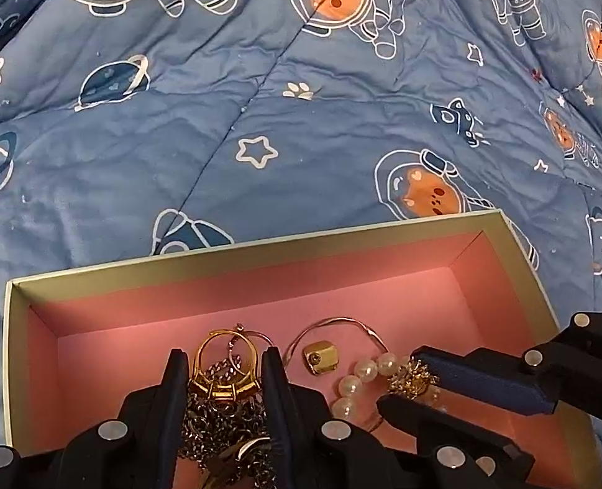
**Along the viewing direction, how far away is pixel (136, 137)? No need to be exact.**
Depth: 19 centimetres.

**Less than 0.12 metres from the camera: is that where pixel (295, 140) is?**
No.

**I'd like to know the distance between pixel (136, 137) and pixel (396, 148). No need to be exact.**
Roughly 16 centimetres in a straight line.

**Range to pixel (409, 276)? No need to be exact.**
The camera is 19 centimetres from pixel (409, 276).

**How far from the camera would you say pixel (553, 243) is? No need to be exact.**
Somewhere near 24 centimetres.

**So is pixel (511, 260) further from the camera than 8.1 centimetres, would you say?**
Yes.

